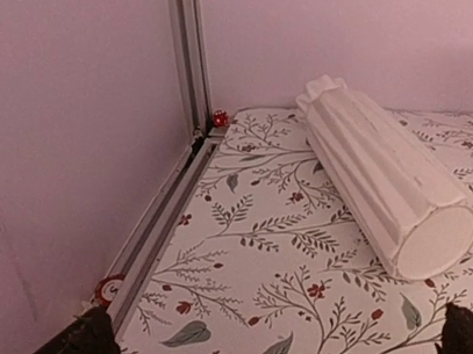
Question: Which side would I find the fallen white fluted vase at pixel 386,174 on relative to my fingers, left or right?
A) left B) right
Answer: B) right

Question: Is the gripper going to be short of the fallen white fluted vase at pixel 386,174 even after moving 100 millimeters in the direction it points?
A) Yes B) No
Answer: A) Yes

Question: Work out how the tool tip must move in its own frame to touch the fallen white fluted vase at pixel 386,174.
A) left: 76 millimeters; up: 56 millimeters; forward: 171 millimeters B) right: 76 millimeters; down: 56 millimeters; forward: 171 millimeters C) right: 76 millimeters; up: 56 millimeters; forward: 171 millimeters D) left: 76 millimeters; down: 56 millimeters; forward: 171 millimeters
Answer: B) right: 76 millimeters; down: 56 millimeters; forward: 171 millimeters

